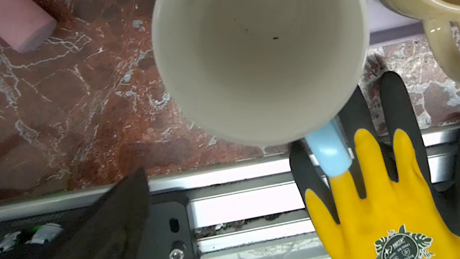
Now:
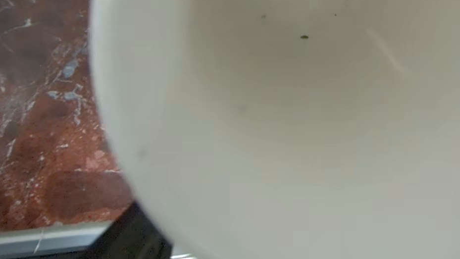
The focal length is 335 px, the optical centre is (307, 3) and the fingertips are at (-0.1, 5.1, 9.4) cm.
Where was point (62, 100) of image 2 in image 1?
[124, 97]
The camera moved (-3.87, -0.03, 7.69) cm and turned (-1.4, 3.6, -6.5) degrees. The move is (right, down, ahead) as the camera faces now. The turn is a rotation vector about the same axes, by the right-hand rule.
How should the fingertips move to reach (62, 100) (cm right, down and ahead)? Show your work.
In image 1: (124, 97)
Lens distortion: small, but non-square pixels can throw off triangulation
Depth ~ 14.7 cm
Right of the camera ~ -10.8 cm
Down from the camera ~ 4.0 cm
Offset = (right, down, depth) - fingertips = (-10.8, 4.0, 14.7) - (-0.1, 5.1, 9.4) = (-10.7, -1.1, 5.3) cm
Between the fingers? no
